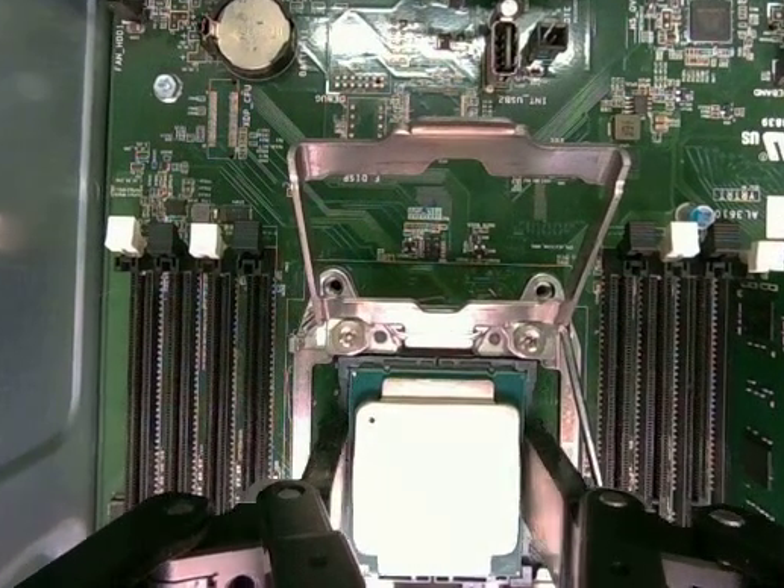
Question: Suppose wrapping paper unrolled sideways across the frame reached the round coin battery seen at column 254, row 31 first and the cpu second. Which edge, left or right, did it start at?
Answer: Left.

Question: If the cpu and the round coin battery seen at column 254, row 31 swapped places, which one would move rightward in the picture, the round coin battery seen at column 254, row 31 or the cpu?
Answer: The round coin battery.

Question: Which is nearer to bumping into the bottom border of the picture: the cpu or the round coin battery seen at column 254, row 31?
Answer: The cpu.

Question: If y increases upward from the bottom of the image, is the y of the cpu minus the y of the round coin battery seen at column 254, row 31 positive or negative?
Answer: Negative.

